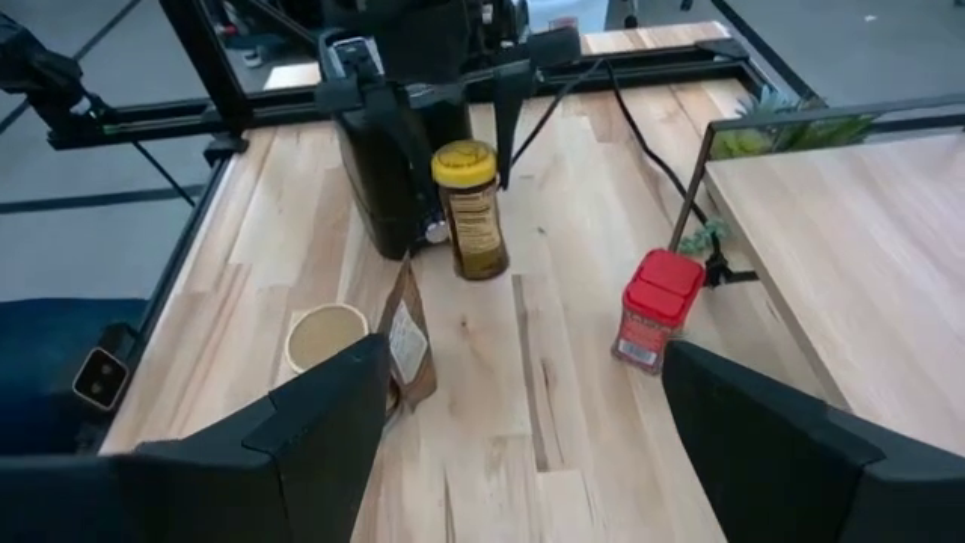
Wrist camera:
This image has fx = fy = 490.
<question>The brown spice packet remains still. In the picture, must the spice jar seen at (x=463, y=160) travel down or up to get to it? Answer in JSON.</question>
<answer>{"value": "down"}</answer>
<question>Can you tell me if the spice jar is too wide for a gripper that opens to 0.02 m? Answer in JSON.</question>
<answer>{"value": true}</answer>
